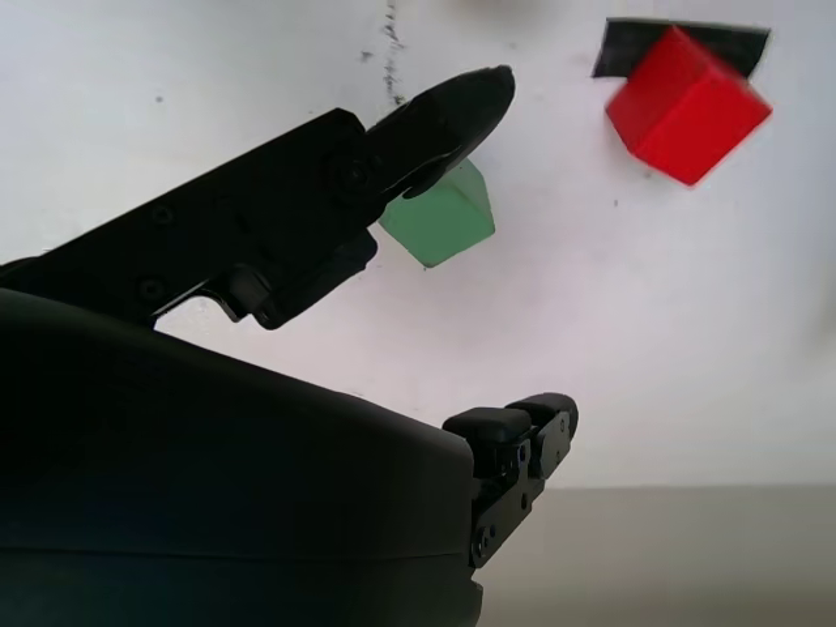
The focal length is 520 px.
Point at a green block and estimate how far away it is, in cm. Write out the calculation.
Location: (442, 216)
Edge pixels: (399, 243), (487, 192)
Size in pixels = sqrt((487 - 399)**2 + (243 - 192)**2) = 102 px
Actual size ~ 5.8 cm
Depth = focal length * actual size / size in pixels = 520 * 5.8 / 102 = 29.6 cm
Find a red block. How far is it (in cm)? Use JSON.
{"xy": [685, 103], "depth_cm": 23.2}
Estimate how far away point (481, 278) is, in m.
0.385
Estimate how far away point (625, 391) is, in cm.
52.1
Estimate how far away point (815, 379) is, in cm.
52.6
